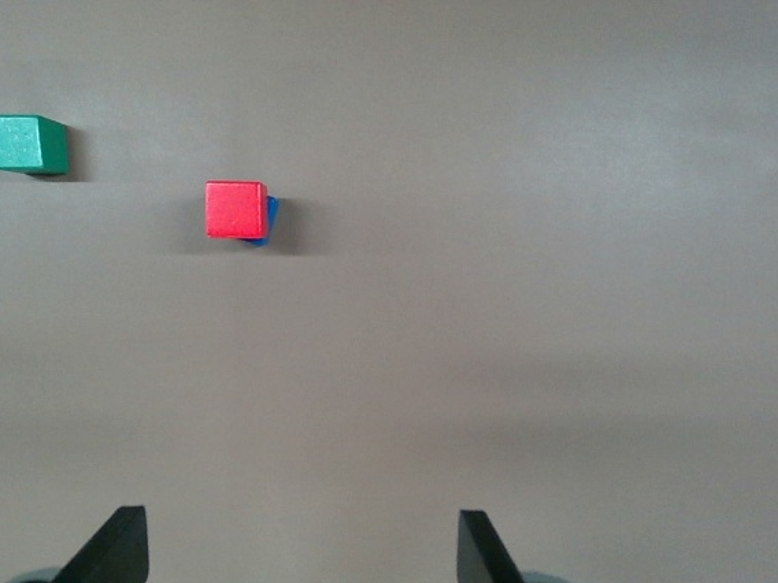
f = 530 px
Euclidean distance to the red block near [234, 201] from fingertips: 361 mm
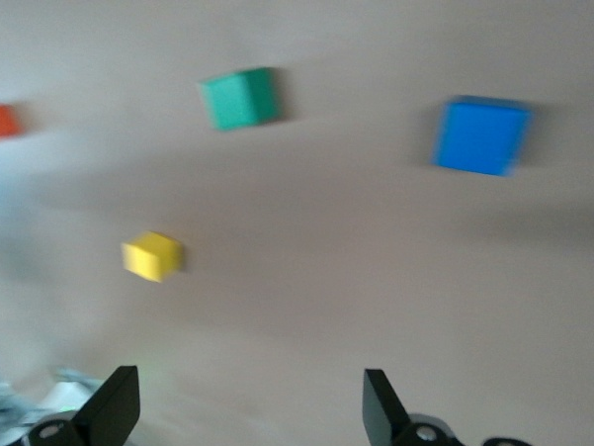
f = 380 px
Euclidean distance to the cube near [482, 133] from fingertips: 240 mm
